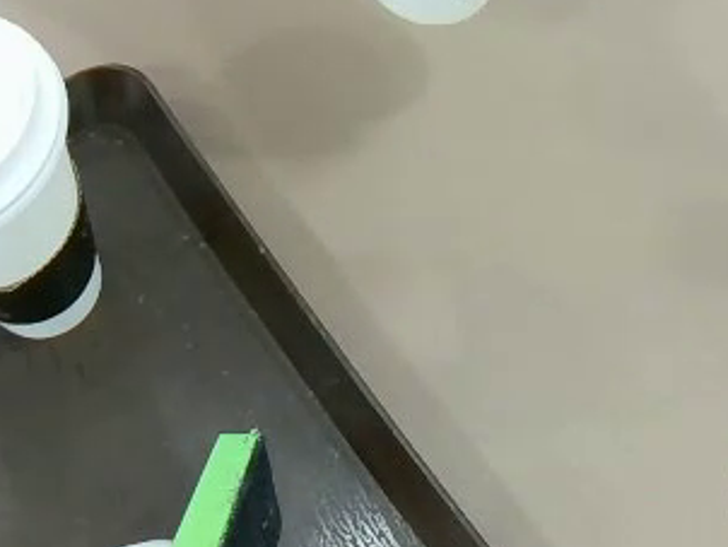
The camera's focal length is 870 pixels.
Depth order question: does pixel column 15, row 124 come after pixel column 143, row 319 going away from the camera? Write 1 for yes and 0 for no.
0
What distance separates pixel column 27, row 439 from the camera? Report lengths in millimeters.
399
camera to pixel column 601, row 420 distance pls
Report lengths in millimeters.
435
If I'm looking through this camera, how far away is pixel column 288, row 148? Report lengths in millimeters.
467
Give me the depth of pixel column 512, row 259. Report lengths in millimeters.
459
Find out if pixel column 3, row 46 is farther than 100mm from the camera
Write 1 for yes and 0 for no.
1
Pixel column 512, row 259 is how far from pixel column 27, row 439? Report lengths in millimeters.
264
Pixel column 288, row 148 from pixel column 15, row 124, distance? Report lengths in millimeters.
210
